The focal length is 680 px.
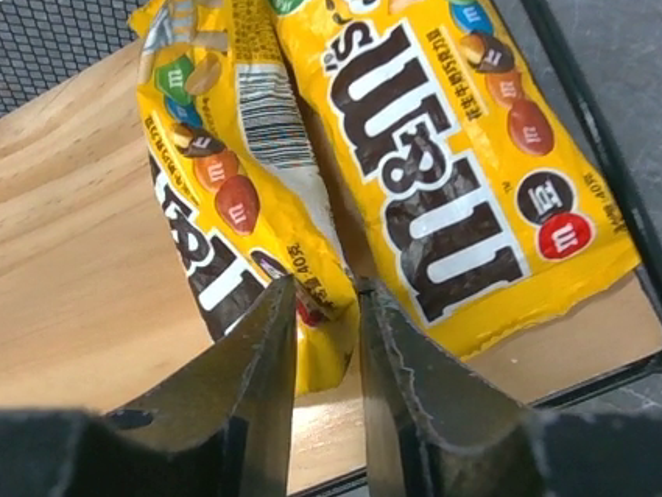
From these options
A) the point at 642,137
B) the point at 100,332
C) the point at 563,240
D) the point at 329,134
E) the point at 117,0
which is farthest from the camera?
the point at 117,0

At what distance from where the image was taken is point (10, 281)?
219 mm

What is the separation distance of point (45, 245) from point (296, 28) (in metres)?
0.107

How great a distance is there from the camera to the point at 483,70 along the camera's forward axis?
0.518 feet

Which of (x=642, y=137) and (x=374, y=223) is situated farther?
(x=642, y=137)

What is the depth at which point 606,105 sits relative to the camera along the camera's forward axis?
1.087 feet

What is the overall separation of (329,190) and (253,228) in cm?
3.0

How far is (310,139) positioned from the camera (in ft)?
0.591

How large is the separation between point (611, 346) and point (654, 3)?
9.63 inches

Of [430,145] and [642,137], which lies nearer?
[430,145]

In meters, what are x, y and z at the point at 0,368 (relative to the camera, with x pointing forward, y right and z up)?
(0.215, -0.105, -0.038)

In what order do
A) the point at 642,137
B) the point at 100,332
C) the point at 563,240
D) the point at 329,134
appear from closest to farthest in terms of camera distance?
1. the point at 563,240
2. the point at 329,134
3. the point at 100,332
4. the point at 642,137

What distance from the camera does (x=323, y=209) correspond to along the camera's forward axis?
154 mm

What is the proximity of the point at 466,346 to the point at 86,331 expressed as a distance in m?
0.116

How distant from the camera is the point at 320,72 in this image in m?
0.179

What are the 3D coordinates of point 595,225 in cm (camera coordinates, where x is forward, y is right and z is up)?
(15.1, 5.9, 0.5)

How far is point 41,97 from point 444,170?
14.8cm

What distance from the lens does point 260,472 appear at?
8.5cm

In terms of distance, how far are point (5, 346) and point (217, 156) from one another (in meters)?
0.112

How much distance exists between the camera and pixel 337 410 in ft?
0.588

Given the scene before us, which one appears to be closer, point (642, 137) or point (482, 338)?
point (482, 338)

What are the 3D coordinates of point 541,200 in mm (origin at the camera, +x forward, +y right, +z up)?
(151, 47, 11)

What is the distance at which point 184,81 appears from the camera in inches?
6.29
